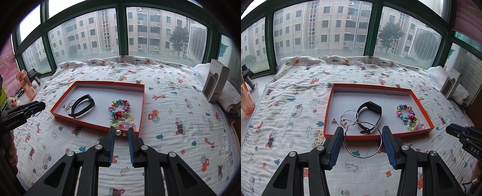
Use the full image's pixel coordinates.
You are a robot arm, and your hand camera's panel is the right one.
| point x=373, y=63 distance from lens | 535 mm |
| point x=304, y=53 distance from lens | 465 mm |
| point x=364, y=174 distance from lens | 155 mm |
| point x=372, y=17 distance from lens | 397 mm |
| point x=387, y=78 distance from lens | 460 mm |
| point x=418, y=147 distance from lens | 212 mm |
